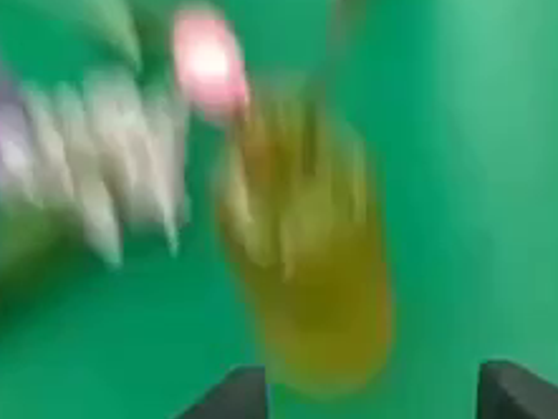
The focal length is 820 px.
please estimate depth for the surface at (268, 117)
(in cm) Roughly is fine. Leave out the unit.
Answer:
30
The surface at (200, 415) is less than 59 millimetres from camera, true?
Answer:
no
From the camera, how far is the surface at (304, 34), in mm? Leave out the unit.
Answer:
495
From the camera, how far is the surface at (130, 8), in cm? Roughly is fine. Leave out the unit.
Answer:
55
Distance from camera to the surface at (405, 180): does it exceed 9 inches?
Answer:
yes
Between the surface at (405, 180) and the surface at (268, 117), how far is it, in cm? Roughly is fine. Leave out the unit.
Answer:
13
